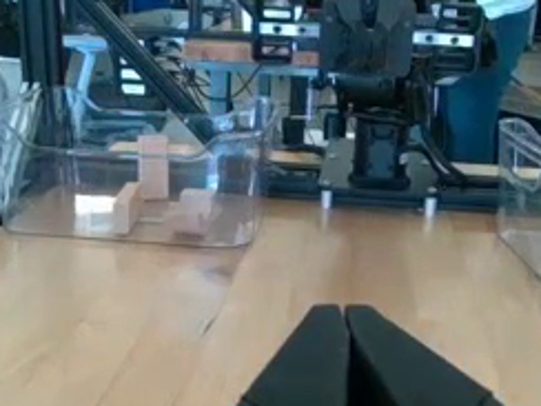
Q1. distance between the point at (x=293, y=265) and the point at (x=18, y=258)? (in m) Answer in a sentence.
A1. It comes to 0.232 metres.

Q2. distance between the point at (x=69, y=222) and the point at (x=258, y=262)? (in m) Answer in a sentence.
A2. It comes to 0.188 metres.

Q3. distance between the point at (x=327, y=198) and the point at (x=375, y=149)? (in m) Answer in a sentence.
A3. It comes to 0.072 metres.

Q4. Could you figure out which of the point at (x=375, y=149) and the point at (x=258, y=262) is farther away? Answer in a sentence.
A4. The point at (x=375, y=149) is further away.

Q5. Checking: how far is the point at (x=327, y=198) from my camera right now? (in m) Tell me briefly.
A5. Close to 0.758 metres.

Q6. From the camera's point of view, which is nearer: the point at (x=293, y=265) or the point at (x=260, y=313)? Answer in a sentence.
A6. The point at (x=260, y=313) is closer.

Q7. Is the camera more than 0.31 metres away from the point at (x=69, y=222)?
A7. Yes

